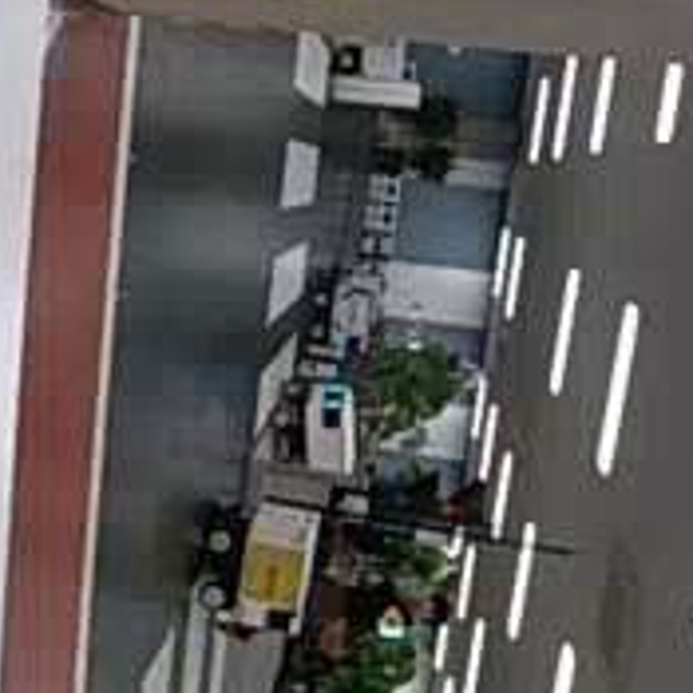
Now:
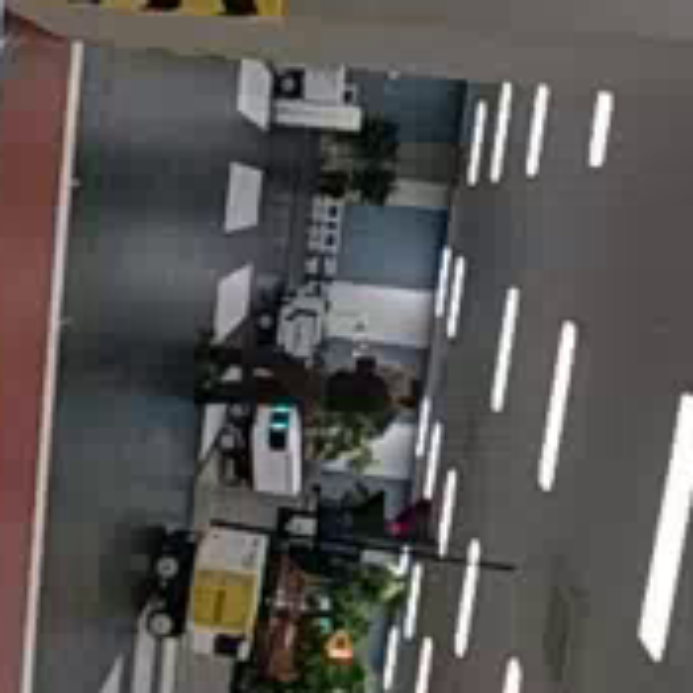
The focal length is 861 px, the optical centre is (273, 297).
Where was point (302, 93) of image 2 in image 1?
[361, 69]
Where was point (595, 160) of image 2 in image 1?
[663, 136]
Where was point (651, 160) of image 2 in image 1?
out of view
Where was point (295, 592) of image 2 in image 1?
[347, 569]
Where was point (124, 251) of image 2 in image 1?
[178, 229]
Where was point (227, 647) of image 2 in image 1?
[279, 622]
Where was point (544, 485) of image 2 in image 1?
[603, 469]
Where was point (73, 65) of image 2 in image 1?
[130, 39]
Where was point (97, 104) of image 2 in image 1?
[153, 81]
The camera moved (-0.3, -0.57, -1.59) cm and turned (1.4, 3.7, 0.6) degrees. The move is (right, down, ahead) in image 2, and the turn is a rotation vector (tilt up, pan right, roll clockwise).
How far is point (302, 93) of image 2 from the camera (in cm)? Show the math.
Same point in image 1: (361, 69)
Lens distortion: small
Without the rotation = (361, 69) rotated by (-1.4, -3.7, -0.6) degrees = (302, 92)
Disparity in y = 92 - 93 = -1 px, too small to triangulate
Depth by eye ≈ 923.5 cm
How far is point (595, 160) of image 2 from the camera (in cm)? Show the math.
Same point in image 1: (663, 136)
Lens distortion: small
Without the rotation = (663, 136) rotated by (-1.4, -3.7, -0.6) degrees = (595, 158)
Disparity in y = 158 - 160 = -2 px, too small to triangulate
Depth by eye ≈ 626.0 cm
